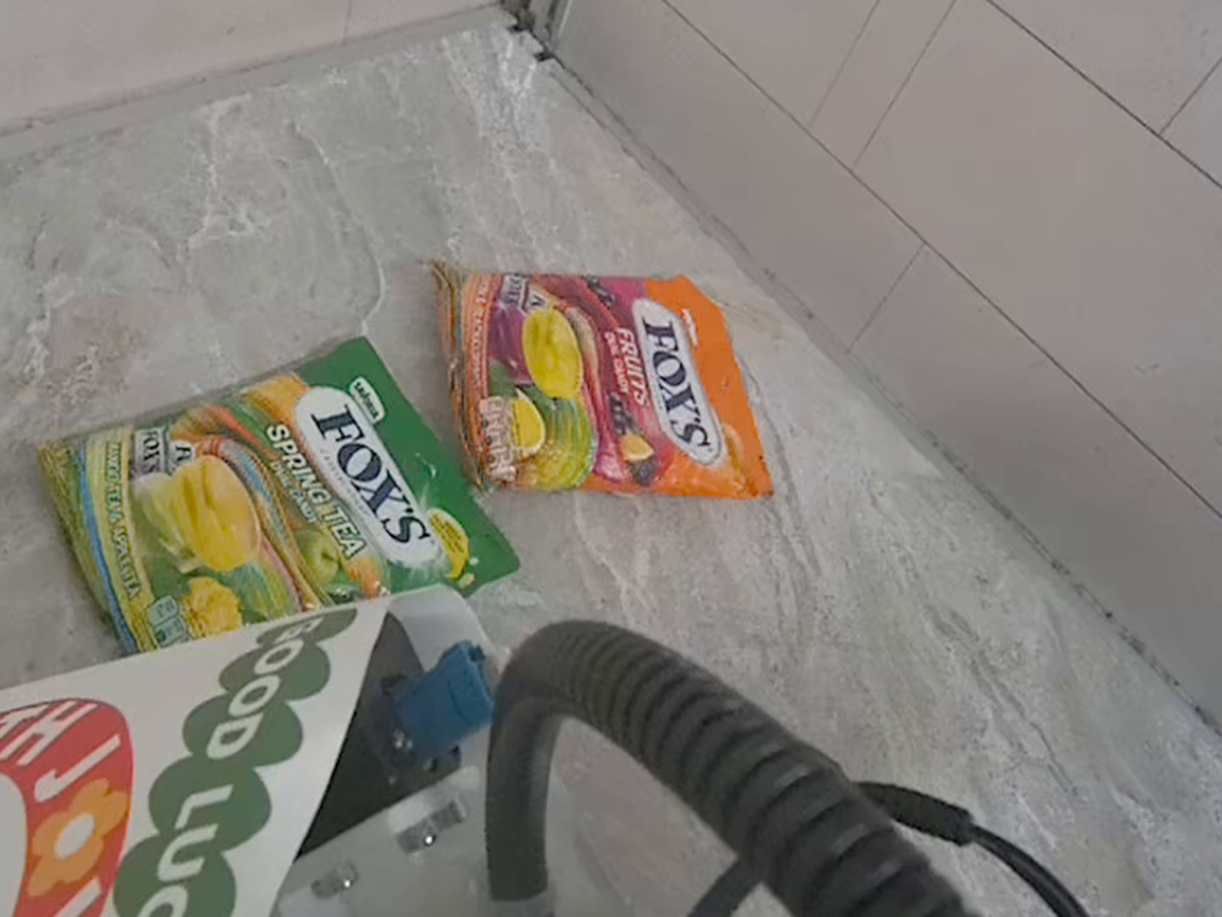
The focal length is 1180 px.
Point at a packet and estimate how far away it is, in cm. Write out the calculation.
Position in the image: (276, 498)
Endpoints: (85, 576), (442, 453)
Size in pixels = sqrt((442 - 85)^2 + (576 - 453)^2) = 378 px
Physical size: about 16.3 cm
Distance from the camera = focal length * physical size / size in pixels = 1180 * 16.3 / 378 = 50.9 cm
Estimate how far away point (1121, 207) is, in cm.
59.9
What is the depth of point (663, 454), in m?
0.57
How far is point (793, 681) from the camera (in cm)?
54.3
